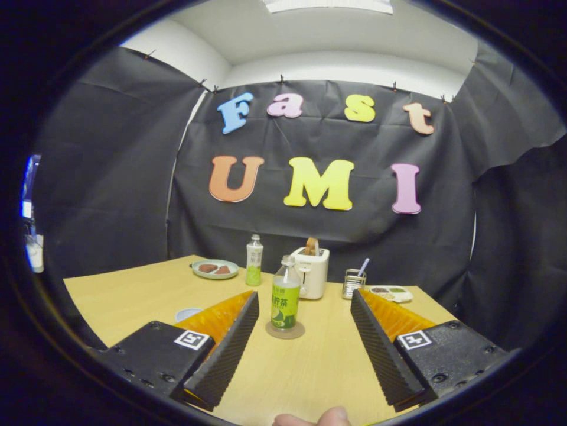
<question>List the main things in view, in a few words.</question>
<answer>Table, bottles, toaster, plate, divided tray, colourful letters, black curtains, gripper jaws</answer>
<question>Depth reading at the white toaster at x=309, y=271?</question>
<answer>577 millimeters</answer>
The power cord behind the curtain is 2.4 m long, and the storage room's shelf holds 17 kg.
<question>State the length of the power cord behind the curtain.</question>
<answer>The power cord behind the curtain is 2.4 m long.</answer>
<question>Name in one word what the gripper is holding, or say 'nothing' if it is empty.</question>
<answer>Nothing</answer>
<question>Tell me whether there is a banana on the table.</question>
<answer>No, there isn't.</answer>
